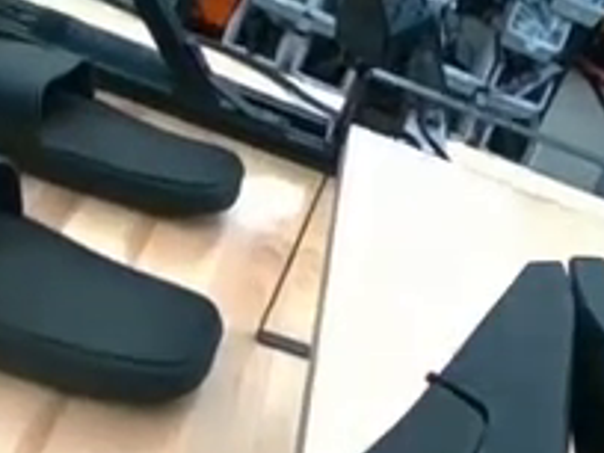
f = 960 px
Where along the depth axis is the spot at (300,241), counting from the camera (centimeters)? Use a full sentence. Seen from the camera, the spot at (300,241) lies at a depth of 67.5 cm.
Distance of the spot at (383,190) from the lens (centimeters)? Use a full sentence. Along the camera's viewing axis, the spot at (383,190) is 46.1 cm out.
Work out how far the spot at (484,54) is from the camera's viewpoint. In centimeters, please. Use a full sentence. The distance from the camera to the spot at (484,54) is 223.2 cm.
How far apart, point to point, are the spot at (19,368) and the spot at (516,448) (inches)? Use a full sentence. From the spot at (19,368) to the spot at (516,448) it is 17.4 in.
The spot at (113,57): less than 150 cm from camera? yep
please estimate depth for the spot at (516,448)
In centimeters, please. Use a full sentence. The camera sees the spot at (516,448) at a depth of 6.2 cm.
